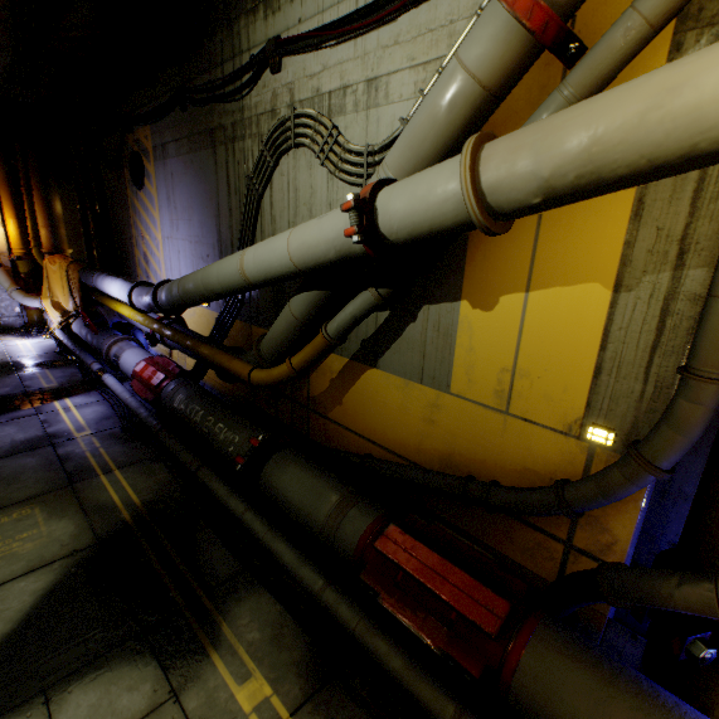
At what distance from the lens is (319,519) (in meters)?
4.43

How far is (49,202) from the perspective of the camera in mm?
13250

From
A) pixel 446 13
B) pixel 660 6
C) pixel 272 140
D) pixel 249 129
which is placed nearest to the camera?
pixel 660 6

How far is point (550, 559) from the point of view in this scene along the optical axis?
3919mm

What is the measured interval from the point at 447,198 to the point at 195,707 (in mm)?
4258

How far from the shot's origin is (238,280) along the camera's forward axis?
4.84 m

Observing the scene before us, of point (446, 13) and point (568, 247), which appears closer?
point (568, 247)

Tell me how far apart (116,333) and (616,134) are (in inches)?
460

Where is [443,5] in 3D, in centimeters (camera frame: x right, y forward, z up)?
(76, 367, 319)

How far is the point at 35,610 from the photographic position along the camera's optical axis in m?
3.86

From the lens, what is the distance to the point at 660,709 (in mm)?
2574

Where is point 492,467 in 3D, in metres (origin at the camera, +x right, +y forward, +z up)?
(1.38, 4.19, -1.13)

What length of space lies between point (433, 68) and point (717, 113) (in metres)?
2.86

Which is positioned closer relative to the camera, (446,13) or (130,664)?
(130,664)

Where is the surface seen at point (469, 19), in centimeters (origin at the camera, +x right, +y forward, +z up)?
(95, 354, 295)

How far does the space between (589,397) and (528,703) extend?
2314mm

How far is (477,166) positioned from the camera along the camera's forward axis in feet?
8.11

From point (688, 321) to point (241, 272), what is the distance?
4.20 m

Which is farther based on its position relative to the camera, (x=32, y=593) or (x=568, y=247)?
(x=32, y=593)

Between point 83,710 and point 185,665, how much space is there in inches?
29.1

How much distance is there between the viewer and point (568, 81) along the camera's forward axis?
9.07ft

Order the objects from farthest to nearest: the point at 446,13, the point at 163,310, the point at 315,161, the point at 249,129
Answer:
the point at 163,310 > the point at 249,129 > the point at 315,161 > the point at 446,13

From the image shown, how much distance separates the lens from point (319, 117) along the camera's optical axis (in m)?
4.93
